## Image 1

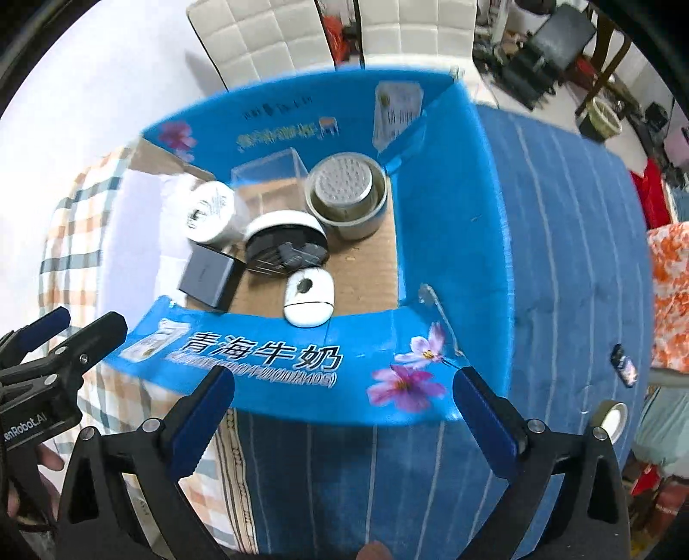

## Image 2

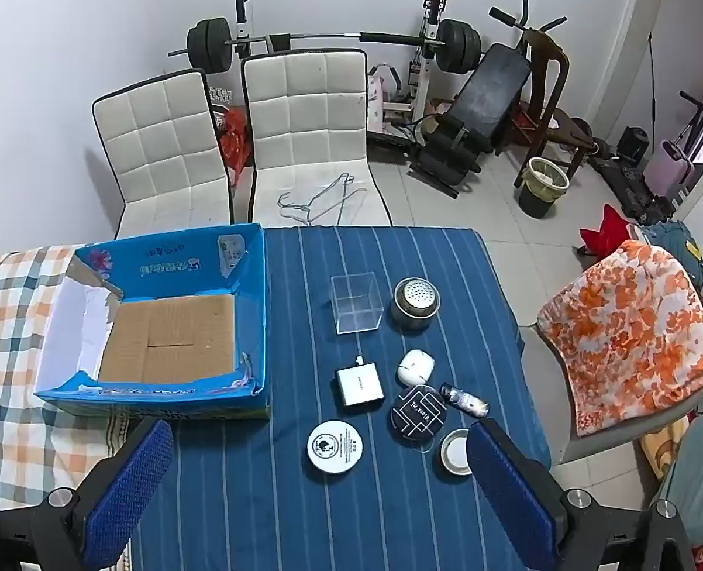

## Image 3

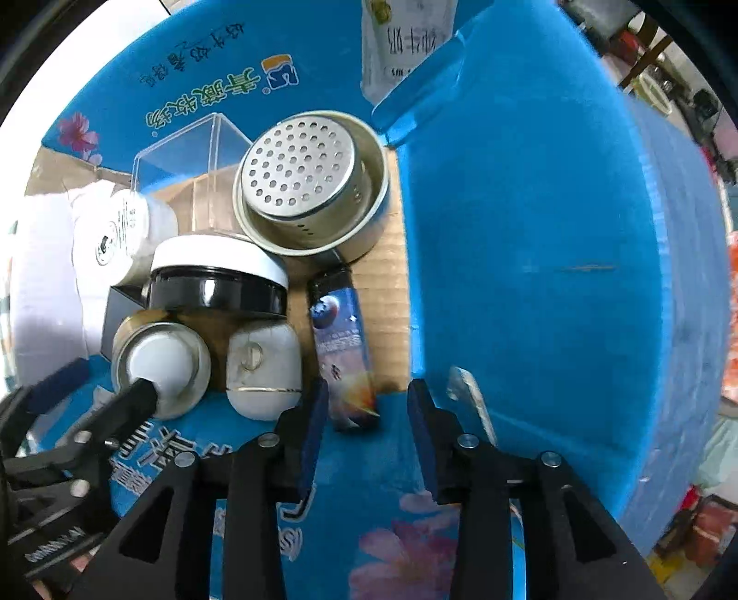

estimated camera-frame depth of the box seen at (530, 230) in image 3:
9 cm
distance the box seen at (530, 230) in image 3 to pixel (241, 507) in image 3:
12 cm
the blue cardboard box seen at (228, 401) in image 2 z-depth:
37 cm
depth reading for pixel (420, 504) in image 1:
21 cm
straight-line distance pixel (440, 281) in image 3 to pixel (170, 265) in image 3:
12 cm
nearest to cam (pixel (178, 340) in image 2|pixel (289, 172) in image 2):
Pixel (178, 340) in image 2
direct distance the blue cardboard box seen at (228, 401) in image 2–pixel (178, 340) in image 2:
19 cm
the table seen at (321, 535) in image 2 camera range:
37 cm
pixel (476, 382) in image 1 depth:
9 cm
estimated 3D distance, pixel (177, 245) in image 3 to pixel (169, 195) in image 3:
12 cm
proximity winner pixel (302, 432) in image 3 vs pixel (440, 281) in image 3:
Pixel (302, 432) in image 3
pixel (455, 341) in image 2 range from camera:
54 cm
